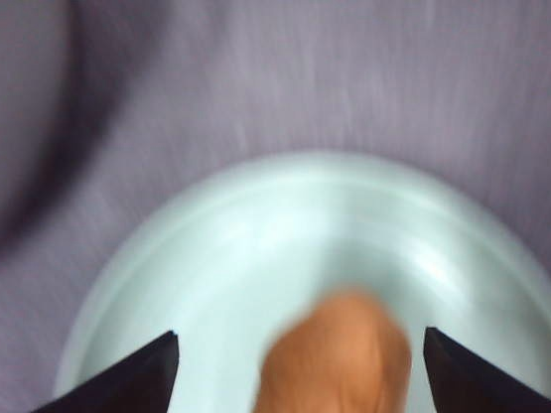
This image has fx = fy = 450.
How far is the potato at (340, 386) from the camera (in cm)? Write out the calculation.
Real span ≈ 4.6 cm
Edges: (260, 378), (406, 393)
Span in the image = sqrt((406 - 260)^2 + (393 - 378)^2) = 147 px
Depth = focal length * real span / span in the image = 450 * 4.6 / 147 = 14.1 cm
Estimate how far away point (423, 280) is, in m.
0.183
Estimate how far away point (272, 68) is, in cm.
22.9
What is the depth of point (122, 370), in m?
0.099
